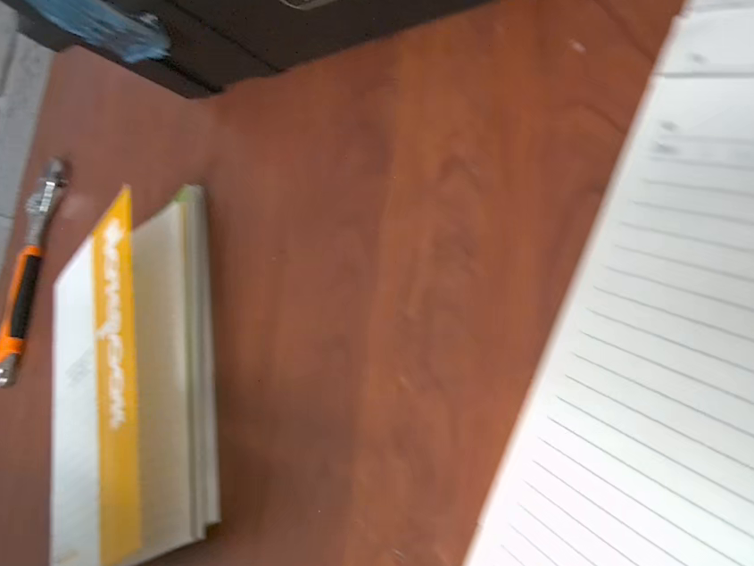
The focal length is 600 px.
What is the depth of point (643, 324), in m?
0.21
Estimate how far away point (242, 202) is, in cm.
37.9
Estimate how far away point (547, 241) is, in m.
0.25
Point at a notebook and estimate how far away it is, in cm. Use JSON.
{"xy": [135, 480], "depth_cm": 34.4}
